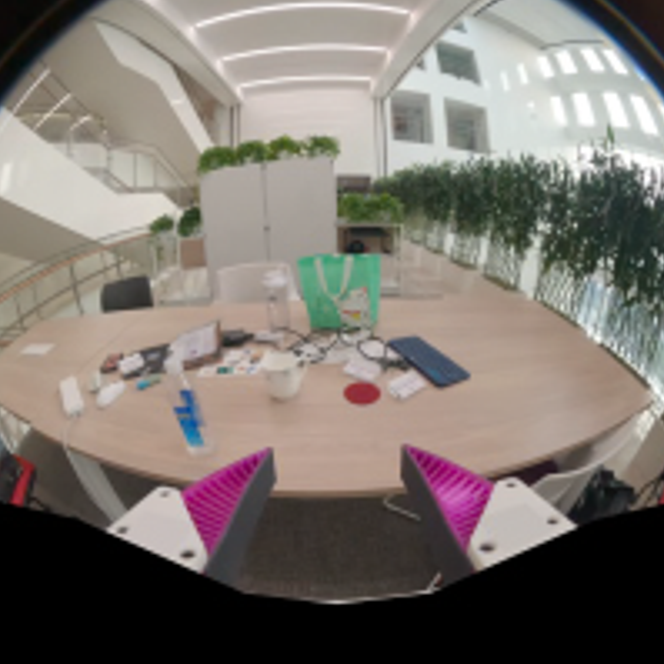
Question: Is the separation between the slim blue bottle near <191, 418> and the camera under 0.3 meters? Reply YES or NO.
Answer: NO.

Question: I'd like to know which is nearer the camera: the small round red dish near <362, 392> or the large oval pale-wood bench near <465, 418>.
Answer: The large oval pale-wood bench.

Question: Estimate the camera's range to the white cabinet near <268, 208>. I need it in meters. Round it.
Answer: Around 3.0 meters.

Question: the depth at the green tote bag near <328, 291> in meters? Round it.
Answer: Around 1.0 meters.

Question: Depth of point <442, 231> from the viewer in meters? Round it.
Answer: Around 4.1 meters.

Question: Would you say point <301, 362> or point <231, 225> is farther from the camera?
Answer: Point <231, 225>.

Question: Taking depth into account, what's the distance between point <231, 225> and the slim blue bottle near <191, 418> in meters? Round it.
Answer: Around 3.0 meters.

